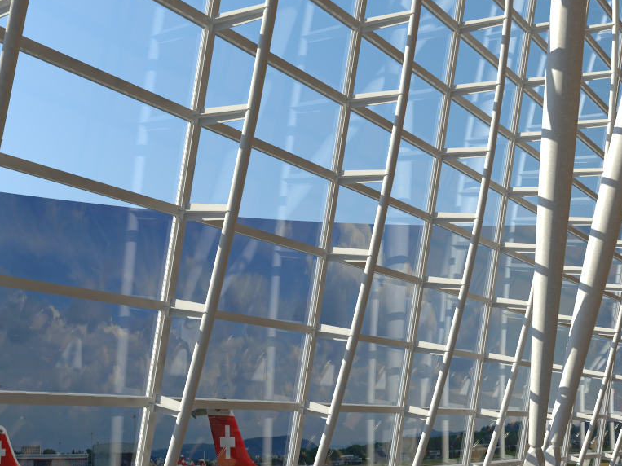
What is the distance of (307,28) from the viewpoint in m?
10.1

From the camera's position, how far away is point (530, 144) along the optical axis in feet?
51.3

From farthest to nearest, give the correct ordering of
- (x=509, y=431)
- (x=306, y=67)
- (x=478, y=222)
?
1. (x=509, y=431)
2. (x=478, y=222)
3. (x=306, y=67)

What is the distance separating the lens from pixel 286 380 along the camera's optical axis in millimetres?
9900

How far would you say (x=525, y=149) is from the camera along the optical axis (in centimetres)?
1545

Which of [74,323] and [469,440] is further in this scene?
[469,440]

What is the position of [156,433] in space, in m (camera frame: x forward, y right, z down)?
(8.17, -1.81, 2.35)

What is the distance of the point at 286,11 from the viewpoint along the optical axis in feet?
32.0

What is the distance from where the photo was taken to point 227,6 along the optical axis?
8.96 metres

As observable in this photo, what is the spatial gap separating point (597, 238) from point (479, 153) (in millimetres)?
3889

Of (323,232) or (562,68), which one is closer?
(323,232)

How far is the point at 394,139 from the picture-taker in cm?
998

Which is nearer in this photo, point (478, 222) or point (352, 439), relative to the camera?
point (352, 439)

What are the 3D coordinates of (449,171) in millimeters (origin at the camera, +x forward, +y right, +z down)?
(13118, 2466, -1077)

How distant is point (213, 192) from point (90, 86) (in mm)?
1969

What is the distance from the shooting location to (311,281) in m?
10.3

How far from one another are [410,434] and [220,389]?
481 cm

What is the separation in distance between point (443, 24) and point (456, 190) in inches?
112

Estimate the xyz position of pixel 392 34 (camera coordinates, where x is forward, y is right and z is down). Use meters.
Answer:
(11.62, 1.26, -3.05)

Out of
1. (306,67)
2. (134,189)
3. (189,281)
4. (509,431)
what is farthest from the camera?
(509,431)

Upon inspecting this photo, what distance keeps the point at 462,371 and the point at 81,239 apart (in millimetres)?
8698

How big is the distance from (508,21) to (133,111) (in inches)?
282

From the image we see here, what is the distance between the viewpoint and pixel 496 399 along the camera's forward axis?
14968mm
